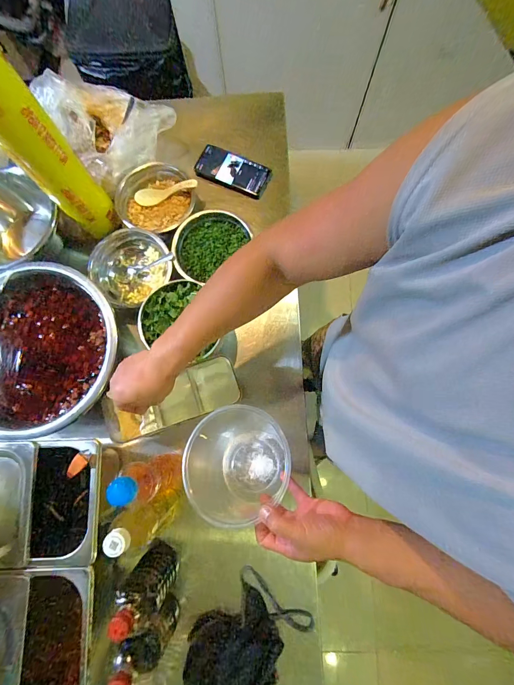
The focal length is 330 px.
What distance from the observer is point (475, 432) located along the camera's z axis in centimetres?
22.6

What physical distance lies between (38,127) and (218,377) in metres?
0.471

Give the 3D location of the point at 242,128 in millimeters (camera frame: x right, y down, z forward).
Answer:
(-34, -509, 779)

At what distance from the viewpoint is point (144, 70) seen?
4.438ft

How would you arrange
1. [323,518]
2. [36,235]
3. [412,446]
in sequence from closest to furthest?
[412,446] < [323,518] < [36,235]

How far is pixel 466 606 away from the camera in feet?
1.180

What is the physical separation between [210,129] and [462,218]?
77.1 centimetres

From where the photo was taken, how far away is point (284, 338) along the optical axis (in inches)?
26.14

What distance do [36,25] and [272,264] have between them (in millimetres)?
2390

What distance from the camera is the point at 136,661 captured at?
469 millimetres

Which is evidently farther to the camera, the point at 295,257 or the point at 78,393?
the point at 78,393

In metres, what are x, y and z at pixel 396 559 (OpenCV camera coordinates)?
(0.166, 0.258, 0.390)

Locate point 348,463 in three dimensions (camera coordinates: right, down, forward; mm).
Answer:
(116, 153, 414)

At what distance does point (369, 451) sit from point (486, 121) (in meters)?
0.310

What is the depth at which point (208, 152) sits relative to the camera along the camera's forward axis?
745 mm

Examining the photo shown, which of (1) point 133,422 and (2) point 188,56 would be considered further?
(2) point 188,56

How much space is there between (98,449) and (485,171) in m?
0.542

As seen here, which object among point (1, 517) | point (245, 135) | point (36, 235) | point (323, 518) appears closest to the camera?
point (323, 518)

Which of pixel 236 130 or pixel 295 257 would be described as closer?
pixel 295 257

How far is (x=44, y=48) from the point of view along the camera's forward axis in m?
1.836

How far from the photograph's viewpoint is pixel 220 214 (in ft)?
2.168

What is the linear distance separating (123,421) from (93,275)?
0.288 m

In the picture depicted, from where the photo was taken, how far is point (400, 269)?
0.261 metres
